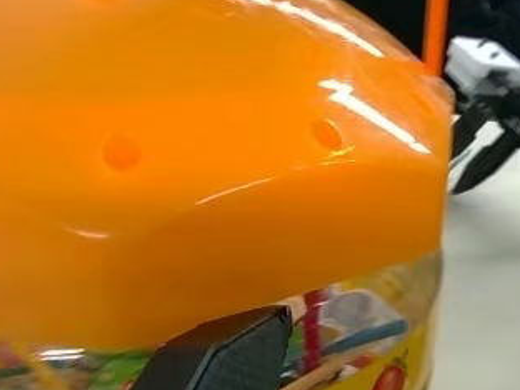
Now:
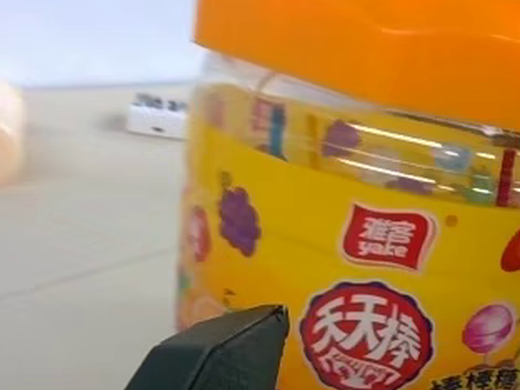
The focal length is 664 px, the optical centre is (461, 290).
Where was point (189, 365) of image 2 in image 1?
on the gripper
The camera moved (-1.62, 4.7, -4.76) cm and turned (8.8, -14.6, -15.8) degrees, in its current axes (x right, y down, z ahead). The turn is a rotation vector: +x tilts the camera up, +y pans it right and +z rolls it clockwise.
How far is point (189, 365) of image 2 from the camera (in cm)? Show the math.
Match in image 1: it moves with the camera, so can't triangulate
Depth ≈ 7.1 cm
